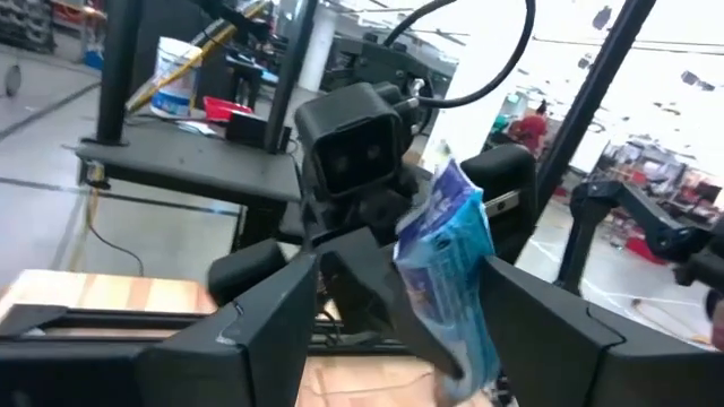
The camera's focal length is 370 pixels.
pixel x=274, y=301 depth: 3.0 inches
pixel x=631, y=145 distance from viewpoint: 144.3 inches
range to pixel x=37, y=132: 105.3 inches
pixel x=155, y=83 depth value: 36.7 inches
